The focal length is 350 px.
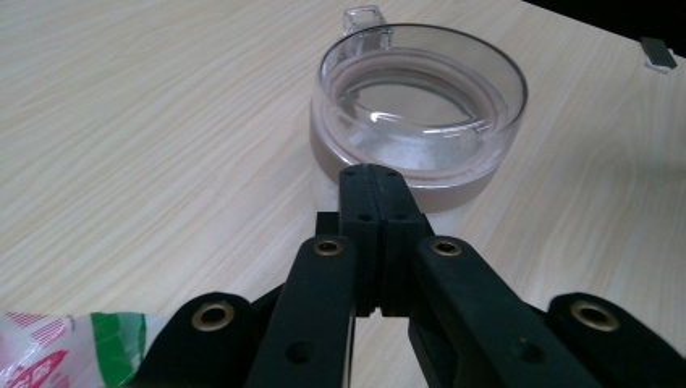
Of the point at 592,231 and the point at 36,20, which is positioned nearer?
the point at 592,231

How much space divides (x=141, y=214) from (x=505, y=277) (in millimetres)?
217

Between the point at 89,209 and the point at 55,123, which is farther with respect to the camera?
the point at 55,123

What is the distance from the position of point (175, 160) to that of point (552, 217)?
0.250m

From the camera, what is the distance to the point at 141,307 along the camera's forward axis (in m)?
0.180

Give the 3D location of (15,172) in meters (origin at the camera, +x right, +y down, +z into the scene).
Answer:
(-0.210, -0.014, 0.223)

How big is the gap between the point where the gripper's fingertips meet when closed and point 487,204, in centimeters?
14.3

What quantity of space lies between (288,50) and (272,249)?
19.4 centimetres

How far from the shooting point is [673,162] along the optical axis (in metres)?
0.258

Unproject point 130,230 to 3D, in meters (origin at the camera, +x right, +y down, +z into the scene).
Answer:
(-0.125, 0.021, 0.204)

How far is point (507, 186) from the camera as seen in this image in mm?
237

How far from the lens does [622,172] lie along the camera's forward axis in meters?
0.250

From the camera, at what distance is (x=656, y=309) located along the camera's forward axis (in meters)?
0.193

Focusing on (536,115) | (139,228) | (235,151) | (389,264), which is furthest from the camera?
(536,115)

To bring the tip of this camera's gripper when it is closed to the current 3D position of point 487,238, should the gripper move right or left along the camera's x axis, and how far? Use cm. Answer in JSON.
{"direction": "right", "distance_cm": 7.8}

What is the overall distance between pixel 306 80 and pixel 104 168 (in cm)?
16.1

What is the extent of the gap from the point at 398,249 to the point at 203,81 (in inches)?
10.25

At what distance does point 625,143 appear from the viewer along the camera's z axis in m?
0.267

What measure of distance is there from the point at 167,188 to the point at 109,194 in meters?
0.035

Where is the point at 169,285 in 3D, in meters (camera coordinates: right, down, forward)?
(-0.093, 0.049, 0.187)

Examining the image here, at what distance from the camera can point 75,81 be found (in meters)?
0.275

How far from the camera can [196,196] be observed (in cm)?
22.0

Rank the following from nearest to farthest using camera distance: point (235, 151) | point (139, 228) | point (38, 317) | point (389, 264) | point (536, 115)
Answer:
point (389, 264) < point (38, 317) < point (139, 228) < point (235, 151) < point (536, 115)

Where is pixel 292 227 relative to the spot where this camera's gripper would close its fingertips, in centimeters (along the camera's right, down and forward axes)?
(-4.0, 1.8, 10.0)

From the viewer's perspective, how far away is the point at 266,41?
318mm

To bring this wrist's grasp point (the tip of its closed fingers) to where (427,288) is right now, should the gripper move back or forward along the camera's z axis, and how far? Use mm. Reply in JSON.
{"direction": "back", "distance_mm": 44}

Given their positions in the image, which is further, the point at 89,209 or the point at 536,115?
the point at 536,115
